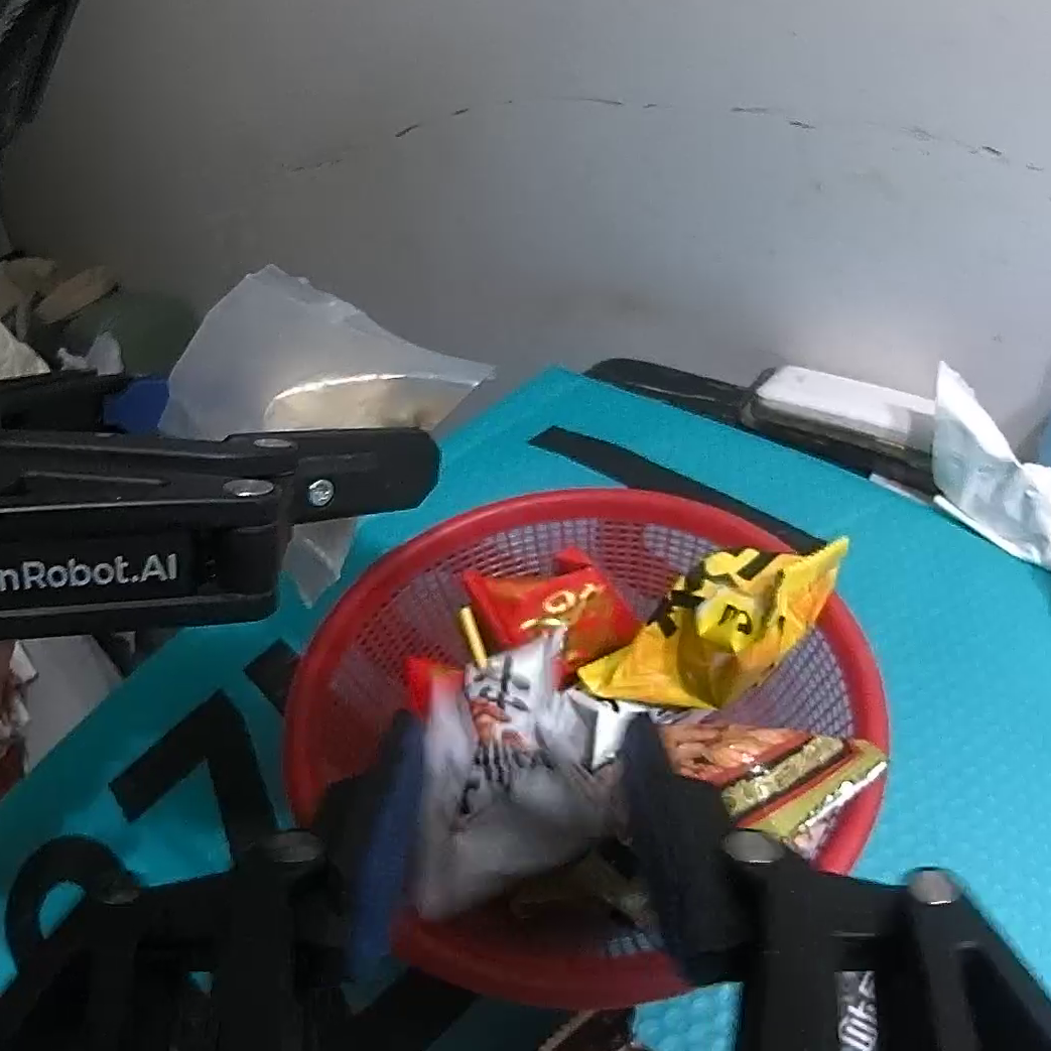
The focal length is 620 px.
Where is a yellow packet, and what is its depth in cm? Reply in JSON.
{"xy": [739, 624], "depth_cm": 15.0}
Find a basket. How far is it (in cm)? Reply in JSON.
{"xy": [305, 714], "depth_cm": 17.6}
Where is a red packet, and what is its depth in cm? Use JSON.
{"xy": [557, 614], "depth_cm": 19.9}
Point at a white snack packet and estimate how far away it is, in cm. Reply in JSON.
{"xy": [507, 755], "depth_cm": 15.6}
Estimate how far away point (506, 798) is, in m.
0.150
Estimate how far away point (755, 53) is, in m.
0.257
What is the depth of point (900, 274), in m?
0.295
